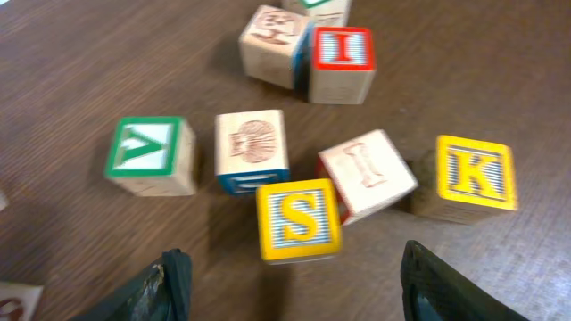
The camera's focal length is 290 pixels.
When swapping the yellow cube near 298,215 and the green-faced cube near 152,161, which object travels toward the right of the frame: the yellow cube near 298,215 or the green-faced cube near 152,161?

The green-faced cube

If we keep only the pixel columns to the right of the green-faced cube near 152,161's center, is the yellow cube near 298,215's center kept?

Yes

